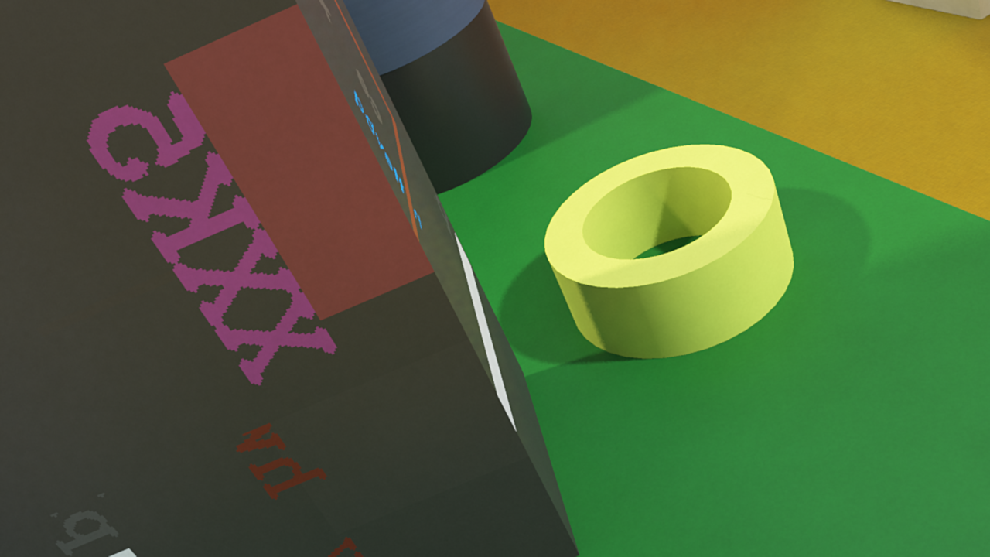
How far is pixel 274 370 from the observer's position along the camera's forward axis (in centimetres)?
14.1

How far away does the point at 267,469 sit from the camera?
15.0 cm

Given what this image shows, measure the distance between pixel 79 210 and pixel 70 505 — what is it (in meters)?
0.049

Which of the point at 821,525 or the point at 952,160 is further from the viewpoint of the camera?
the point at 952,160

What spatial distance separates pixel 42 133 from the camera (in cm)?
11.9

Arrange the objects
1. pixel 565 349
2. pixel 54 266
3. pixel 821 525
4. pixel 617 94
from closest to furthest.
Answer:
1. pixel 54 266
2. pixel 821 525
3. pixel 565 349
4. pixel 617 94

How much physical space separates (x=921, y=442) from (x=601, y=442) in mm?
56

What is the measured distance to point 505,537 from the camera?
0.165 metres

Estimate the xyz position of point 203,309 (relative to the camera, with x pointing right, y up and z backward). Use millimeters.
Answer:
(-39, -4, -134)

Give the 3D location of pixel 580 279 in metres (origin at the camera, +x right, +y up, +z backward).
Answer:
(0.017, 0.000, -0.201)

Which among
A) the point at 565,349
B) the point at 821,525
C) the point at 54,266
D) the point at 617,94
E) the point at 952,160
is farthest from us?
the point at 952,160

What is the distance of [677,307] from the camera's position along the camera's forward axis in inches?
7.66

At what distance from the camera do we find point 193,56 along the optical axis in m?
0.117

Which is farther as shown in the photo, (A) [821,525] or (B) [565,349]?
(B) [565,349]

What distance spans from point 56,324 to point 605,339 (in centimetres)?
11.1

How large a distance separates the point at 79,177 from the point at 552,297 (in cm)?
12.9

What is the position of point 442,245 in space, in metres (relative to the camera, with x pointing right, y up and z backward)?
(-0.008, 0.005, -0.160)

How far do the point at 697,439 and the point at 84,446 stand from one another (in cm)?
10.3

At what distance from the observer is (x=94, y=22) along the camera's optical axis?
113mm

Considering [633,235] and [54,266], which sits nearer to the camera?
[54,266]

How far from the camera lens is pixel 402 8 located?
26.5cm

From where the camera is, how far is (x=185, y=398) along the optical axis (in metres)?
0.141
